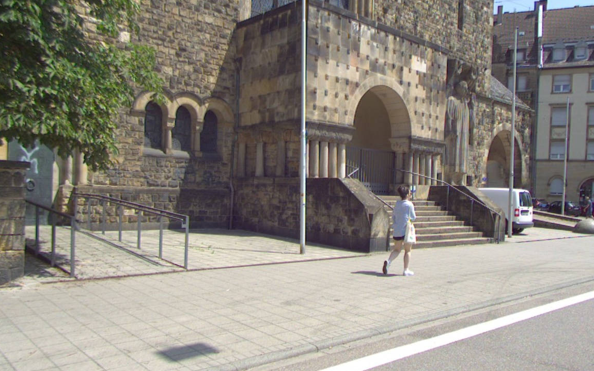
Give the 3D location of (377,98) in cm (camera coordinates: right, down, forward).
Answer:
(312, -324, 2012)

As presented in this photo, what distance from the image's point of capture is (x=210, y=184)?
666 inches

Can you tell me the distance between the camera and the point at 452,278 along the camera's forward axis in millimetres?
9477

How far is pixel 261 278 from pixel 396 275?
105 inches

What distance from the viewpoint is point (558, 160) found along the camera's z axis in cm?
5630

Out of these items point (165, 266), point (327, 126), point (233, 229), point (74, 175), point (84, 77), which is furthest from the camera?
point (233, 229)

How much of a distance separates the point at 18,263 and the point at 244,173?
30.9ft

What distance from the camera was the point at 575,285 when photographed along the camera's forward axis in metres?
9.54

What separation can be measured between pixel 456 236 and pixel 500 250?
197cm

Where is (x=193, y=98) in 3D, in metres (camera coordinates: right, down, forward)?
(-3.32, -2.68, 16.48)

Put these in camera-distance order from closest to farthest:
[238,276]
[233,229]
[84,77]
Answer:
[84,77]
[238,276]
[233,229]

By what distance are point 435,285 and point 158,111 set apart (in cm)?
1081

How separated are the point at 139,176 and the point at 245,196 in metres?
3.47

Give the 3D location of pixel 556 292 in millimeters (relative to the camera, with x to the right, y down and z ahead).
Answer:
(4358, 1736, 8686)

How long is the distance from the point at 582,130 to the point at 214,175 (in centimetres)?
5109

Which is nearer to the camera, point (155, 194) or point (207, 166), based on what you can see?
point (155, 194)

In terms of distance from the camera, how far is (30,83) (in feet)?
23.4

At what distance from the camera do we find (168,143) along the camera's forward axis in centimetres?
1601

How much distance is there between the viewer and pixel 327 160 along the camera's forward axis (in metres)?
15.6

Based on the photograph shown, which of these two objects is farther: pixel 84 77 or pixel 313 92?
pixel 313 92

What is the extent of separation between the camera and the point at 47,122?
6953mm

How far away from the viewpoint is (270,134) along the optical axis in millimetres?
16710

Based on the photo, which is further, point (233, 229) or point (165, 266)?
point (233, 229)
